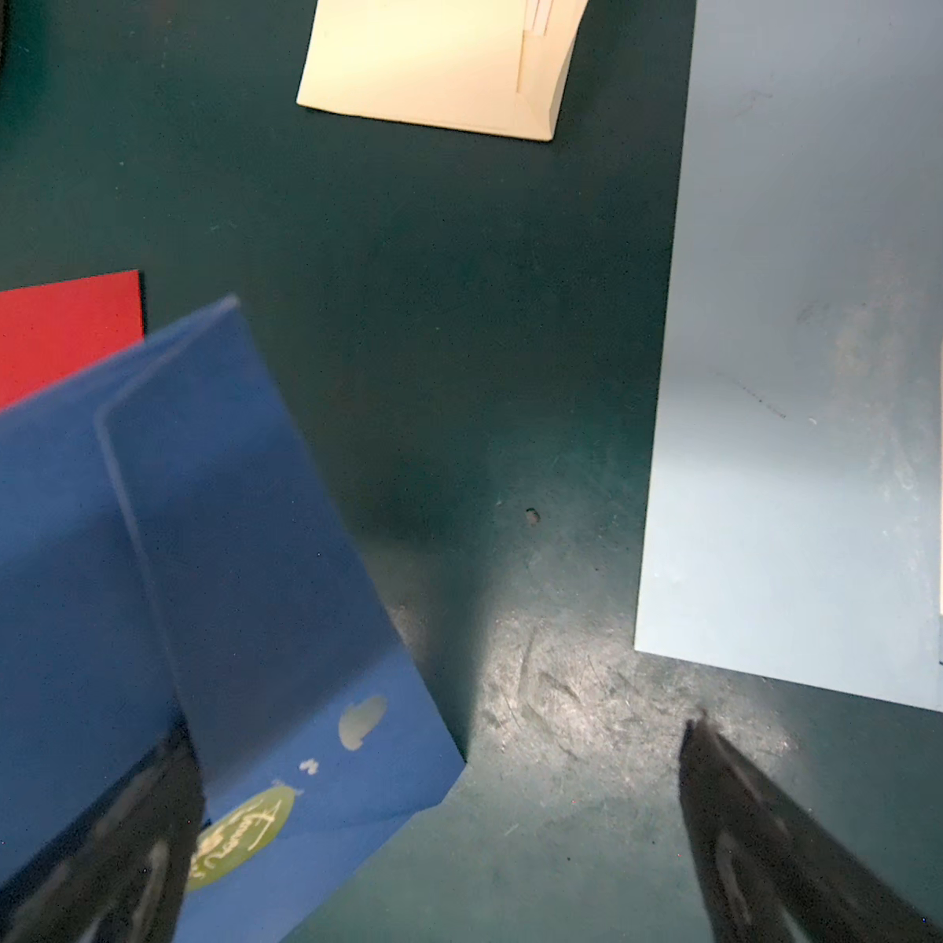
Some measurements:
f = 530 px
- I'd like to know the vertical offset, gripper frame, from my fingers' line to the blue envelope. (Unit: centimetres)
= up by 3.3
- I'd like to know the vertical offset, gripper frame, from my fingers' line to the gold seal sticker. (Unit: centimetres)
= down by 4.7
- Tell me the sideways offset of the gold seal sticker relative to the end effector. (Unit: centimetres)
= left by 4.6
